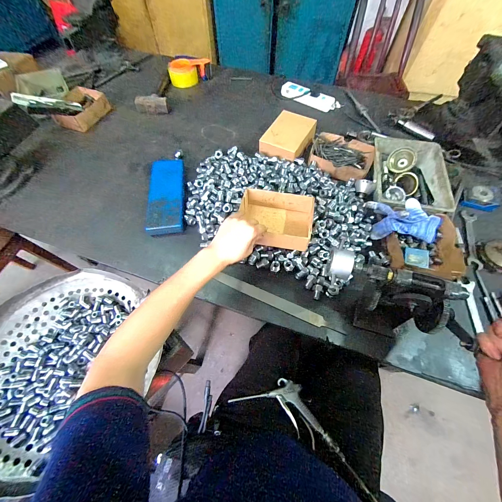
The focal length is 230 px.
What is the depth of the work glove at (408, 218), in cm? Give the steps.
Edge pixels: (375, 212), (440, 217)
True span ≈ 15.3 cm
Apparent span = √((440 - 375)² + (217 - 212)²) = 65 px
Depth = focal length × true span / apparent span = 230 × 15.3 / 65 = 54.1 cm
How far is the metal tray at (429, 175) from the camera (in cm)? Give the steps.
Edge pixels: (372, 176), (448, 176)
True span ≈ 20.6 cm
Apparent span = 448 - 372 = 76 px
Depth = focal length × true span / apparent span = 230 × 20.6 / 76 = 62.3 cm
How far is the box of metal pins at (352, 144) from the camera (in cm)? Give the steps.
Edge pixels: (310, 150), (371, 166)
True span ≈ 18.6 cm
Apparent span = √((371 - 310)² + (166 - 150)²) = 63 px
Depth = focal length × true span / apparent span = 230 × 18.6 / 63 = 67.9 cm
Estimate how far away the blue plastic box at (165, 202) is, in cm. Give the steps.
Edge pixels: (165, 160), (164, 235)
True span ≈ 20.0 cm
Apparent span = √((165 - 164)² + (235 - 160)²) = 75 px
Depth = focal length × true span / apparent span = 230 × 20.0 / 75 = 61.3 cm
